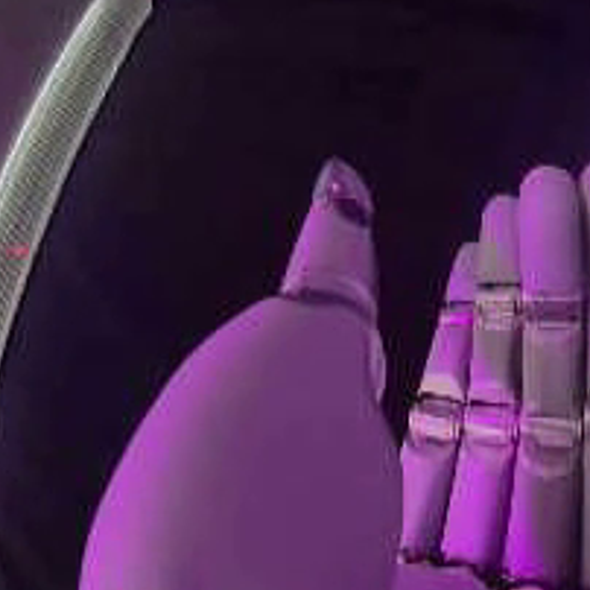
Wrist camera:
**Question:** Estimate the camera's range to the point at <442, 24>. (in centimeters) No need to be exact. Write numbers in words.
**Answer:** Eighty-nine centimetres.

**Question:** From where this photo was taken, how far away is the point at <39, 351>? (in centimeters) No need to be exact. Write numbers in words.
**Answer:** One hundred fifteen centimetres.

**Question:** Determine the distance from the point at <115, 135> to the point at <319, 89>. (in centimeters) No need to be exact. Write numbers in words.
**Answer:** Eighty-four centimetres.

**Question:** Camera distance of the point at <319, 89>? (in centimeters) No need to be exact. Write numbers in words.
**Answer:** Ninety-eight centimetres.

